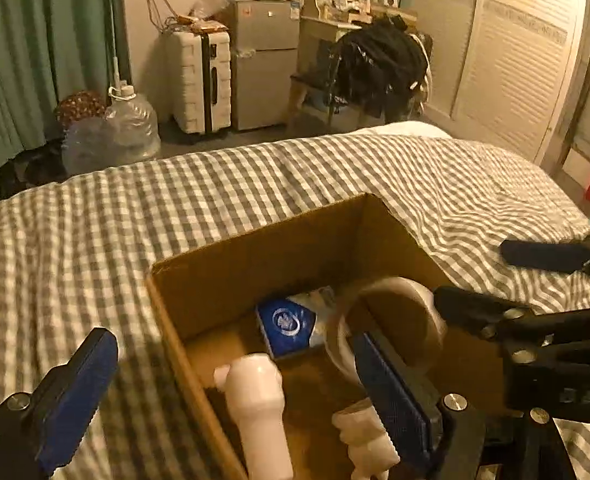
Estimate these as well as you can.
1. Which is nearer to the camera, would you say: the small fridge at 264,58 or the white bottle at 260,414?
The white bottle is closest.
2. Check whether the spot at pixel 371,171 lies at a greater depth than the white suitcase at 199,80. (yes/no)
no
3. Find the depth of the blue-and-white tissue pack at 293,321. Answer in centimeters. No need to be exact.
Its depth is about 28 cm.
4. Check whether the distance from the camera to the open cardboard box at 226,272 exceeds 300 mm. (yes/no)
no
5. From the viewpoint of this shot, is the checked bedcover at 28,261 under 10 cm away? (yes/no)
no
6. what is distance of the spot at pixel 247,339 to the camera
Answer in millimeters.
I'd say 283 mm.
